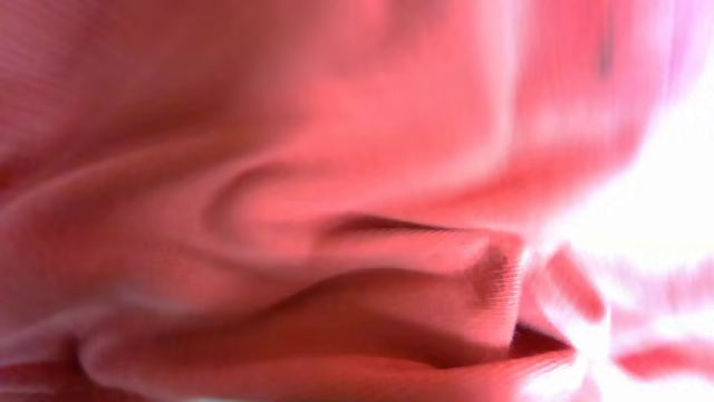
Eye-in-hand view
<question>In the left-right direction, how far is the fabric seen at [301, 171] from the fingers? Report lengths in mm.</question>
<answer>12 mm to the left, more or less.</answer>
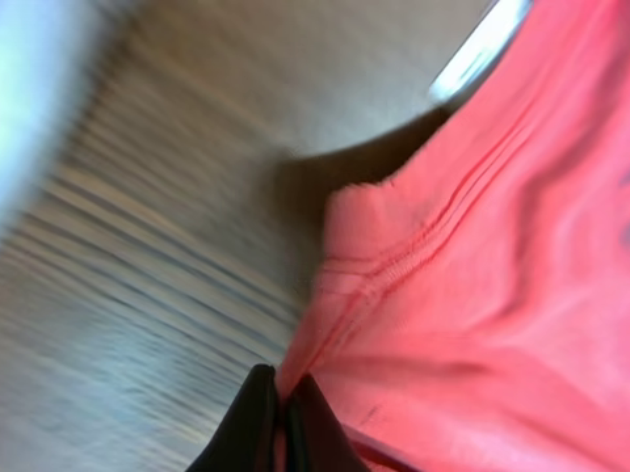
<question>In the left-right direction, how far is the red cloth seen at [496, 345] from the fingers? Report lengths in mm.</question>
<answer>75 mm to the right, more or less.</answer>
